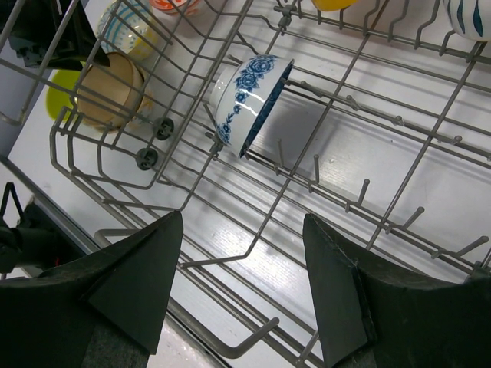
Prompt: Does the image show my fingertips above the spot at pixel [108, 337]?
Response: Yep.

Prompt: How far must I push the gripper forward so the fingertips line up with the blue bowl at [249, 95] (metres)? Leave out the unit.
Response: 0.155

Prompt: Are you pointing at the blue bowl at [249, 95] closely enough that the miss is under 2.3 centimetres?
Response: Nope.

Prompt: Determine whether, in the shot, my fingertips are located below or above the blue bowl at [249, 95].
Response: Below.

